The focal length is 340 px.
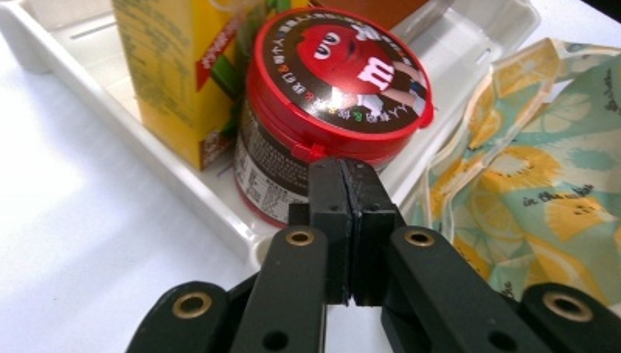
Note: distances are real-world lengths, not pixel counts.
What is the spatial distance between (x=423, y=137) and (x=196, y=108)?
15.6 centimetres

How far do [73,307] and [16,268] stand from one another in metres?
0.027

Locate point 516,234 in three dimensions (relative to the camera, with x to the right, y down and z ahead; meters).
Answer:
(0.082, 0.023, 0.136)

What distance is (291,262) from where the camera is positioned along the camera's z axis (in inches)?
2.56

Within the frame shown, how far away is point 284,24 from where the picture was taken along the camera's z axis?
0.412 ft

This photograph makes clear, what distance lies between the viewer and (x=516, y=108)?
0.190m

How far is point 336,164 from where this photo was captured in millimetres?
99

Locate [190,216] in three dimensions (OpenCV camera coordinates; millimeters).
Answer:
(-57, 19, 157)

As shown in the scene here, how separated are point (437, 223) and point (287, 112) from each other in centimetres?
10.3

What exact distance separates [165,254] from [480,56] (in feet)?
0.976

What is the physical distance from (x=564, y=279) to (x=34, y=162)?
220mm

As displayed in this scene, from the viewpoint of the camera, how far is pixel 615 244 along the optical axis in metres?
0.106

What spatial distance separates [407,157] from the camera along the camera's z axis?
21.3 cm

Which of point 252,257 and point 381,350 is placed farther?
point 381,350

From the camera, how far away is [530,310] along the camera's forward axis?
0.056m

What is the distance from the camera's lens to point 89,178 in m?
0.153

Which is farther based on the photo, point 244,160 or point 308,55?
point 244,160

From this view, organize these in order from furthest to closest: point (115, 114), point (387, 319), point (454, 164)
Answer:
point (454, 164)
point (115, 114)
point (387, 319)

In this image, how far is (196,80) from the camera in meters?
0.112

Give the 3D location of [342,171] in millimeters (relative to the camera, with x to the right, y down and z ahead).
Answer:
(9, -1, 96)

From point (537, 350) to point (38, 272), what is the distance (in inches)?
6.34

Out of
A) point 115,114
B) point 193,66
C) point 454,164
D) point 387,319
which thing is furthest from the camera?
point 454,164

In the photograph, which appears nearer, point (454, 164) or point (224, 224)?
point (224, 224)
